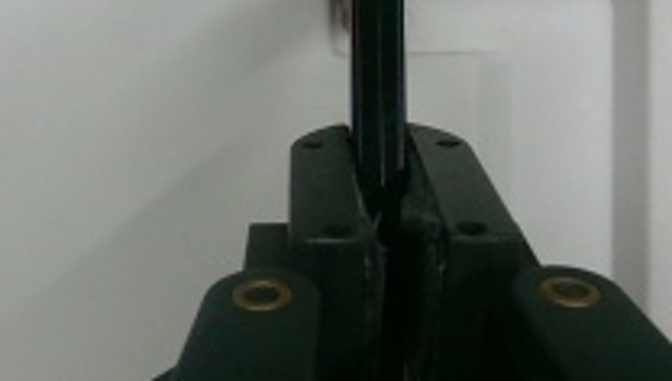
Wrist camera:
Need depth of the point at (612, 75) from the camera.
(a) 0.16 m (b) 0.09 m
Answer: a
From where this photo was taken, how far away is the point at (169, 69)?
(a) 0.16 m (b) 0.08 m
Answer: a
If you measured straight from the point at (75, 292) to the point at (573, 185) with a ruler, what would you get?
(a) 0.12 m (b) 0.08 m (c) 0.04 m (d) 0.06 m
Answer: a
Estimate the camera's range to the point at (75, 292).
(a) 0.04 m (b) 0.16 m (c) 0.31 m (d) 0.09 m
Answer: b
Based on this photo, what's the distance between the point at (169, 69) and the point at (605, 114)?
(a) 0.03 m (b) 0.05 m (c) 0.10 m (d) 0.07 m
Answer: c
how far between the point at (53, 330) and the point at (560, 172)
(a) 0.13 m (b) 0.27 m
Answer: a
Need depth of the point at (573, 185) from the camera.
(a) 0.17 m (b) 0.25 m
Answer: a
